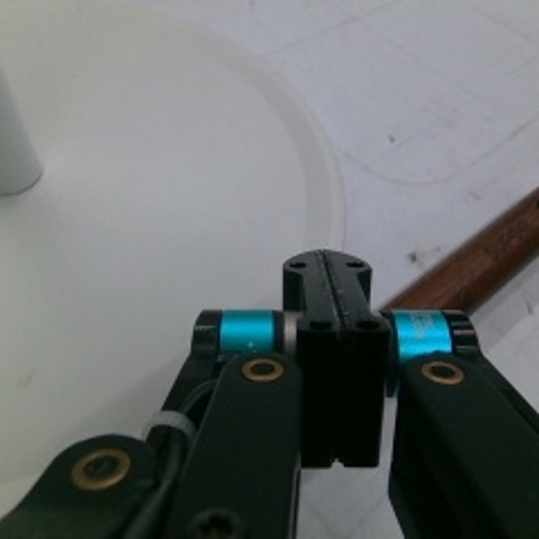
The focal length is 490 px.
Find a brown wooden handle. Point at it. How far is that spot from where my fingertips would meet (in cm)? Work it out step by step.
Where the fingertips would meet: at (315, 302), depth: about 11.4 cm
Brown wooden handle: at (481, 266), depth: about 14.5 cm
Forward = object depth - fingertip depth = 14.5 - 11.4 = 3.1 cm
Right of the fingertips: about 5.2 cm
Down from the fingertips: about -0.9 cm
Total distance = sqrt(forward^2 + right^2 + down^2) = sqrt(3.1^2 + 5.2^2 + (-0.9)^2) = 6.1 cm
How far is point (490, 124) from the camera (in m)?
0.21
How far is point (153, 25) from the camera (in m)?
0.20
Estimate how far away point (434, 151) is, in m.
0.20
